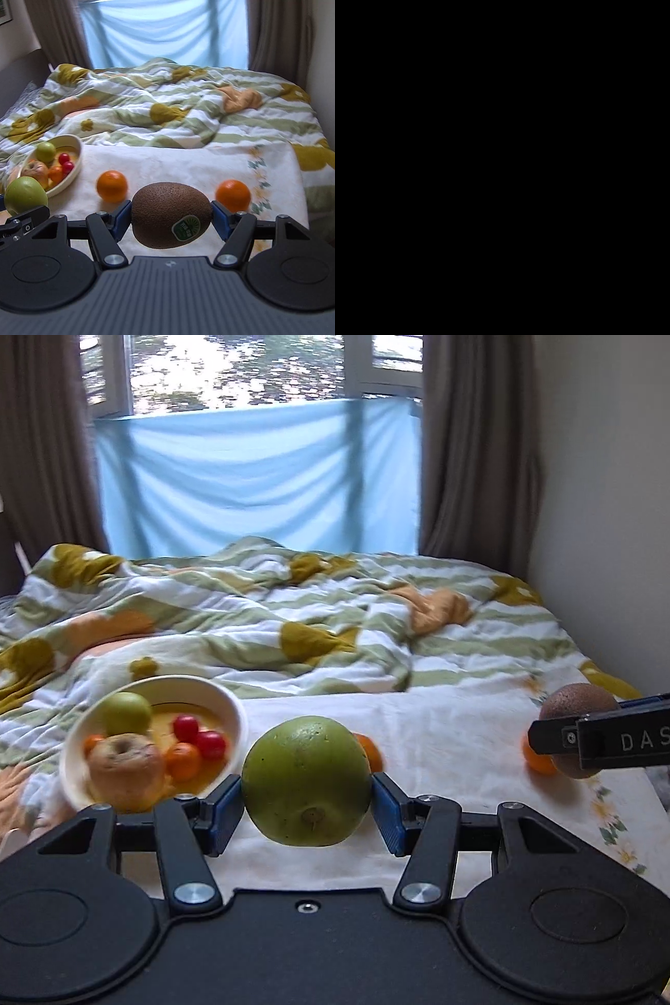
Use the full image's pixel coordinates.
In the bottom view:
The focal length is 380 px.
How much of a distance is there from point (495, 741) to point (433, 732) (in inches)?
2.75

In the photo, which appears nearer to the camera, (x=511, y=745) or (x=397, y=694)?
(x=511, y=745)

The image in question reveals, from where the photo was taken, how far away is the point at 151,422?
1139 mm

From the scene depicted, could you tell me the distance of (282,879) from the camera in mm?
256

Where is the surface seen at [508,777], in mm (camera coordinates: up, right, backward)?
(-101, 170, -335)

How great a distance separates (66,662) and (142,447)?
3.179ft

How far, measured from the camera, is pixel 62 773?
0.928ft

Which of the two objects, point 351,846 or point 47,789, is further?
point 47,789

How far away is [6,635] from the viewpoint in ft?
2.503

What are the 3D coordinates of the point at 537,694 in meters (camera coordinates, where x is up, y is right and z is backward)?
(-0.028, 0.257, -0.438)

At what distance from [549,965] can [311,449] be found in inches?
60.83

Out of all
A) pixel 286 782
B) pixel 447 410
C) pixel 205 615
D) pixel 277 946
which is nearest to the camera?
pixel 277 946

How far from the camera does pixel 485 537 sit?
4.476ft

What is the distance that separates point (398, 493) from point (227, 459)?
68.4 cm

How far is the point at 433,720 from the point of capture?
1.311ft

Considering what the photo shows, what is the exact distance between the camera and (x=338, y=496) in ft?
4.651

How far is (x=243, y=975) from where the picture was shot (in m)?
0.040

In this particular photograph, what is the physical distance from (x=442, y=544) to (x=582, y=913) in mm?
1487

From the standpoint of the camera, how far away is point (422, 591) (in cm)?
110.0

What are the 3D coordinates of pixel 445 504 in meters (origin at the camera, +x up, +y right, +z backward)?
(0.615, 0.415, -1.291)

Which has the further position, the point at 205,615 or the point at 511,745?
the point at 205,615

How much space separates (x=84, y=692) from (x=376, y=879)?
692mm

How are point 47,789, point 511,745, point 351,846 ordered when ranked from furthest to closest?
point 47,789, point 511,745, point 351,846
